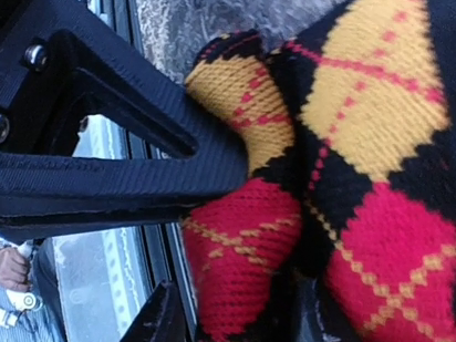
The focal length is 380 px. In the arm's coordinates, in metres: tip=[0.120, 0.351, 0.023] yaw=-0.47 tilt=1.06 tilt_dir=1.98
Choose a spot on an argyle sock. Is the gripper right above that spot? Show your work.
Argyle sock: pixel (241, 237)
Spot straight below the gripper: (241, 301)
Gap right in the picture ≈ 0.001 m
Gap up in the picture ≈ 0.015 m
Picture right, in the arm's axes = (cos(yaw), sin(yaw)) = (cos(-0.47), sin(-0.47)) = (0.892, -0.453)
Picture up, in the arm's axes = (-sin(yaw), cos(yaw)) = (0.453, 0.892)
Move = gap right · picture right + gap up · picture up = 0.001 · (0.892, -0.453) + 0.015 · (0.453, 0.892) = (0.008, 0.013) m
Goal = tip + move = (0.120, 0.351) + (0.008, 0.013) = (0.128, 0.364) m
Distance to move = √(0.008² + 0.013²) = 0.015 m
Lined up (within 0.02 m)? 0.015 < 0.02, so yes
